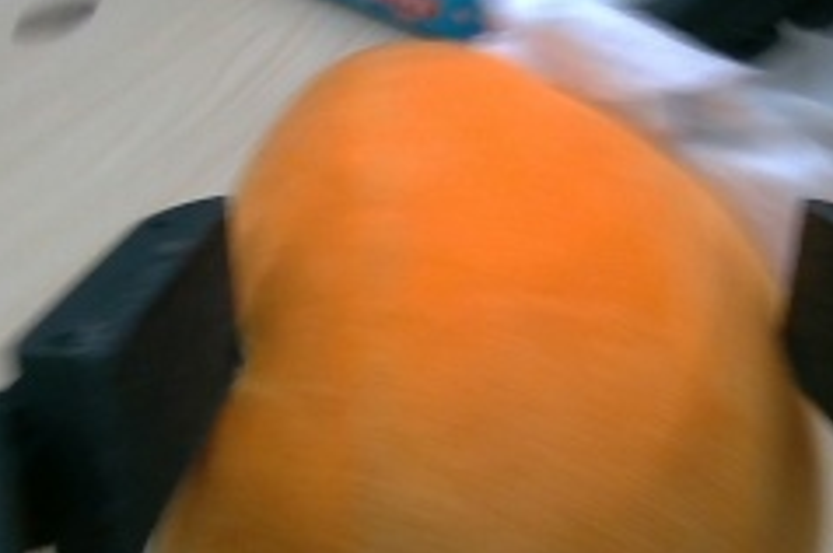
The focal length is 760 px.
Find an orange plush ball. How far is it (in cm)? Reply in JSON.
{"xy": [512, 435], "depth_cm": 7.9}
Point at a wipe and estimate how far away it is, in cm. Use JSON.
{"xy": [792, 124], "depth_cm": 13.0}
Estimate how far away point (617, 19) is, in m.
0.13
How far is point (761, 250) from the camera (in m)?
0.12
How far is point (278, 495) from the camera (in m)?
0.08
